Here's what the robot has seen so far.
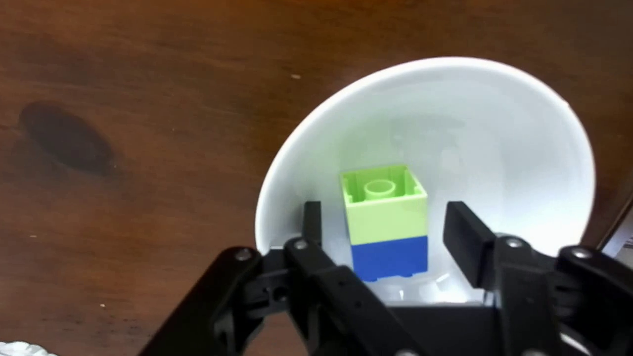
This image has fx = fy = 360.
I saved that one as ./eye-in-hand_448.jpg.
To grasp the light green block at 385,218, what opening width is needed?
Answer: 3.2 centimetres
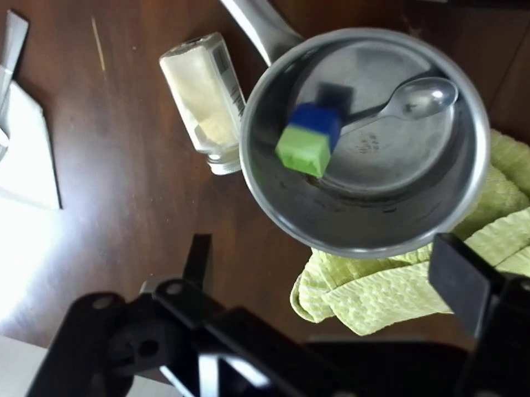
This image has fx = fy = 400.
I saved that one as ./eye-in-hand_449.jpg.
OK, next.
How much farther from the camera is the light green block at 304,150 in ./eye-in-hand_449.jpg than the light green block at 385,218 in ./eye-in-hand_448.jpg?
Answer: 14.4 centimetres
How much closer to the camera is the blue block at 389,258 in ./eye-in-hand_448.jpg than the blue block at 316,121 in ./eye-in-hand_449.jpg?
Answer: 14.2 centimetres
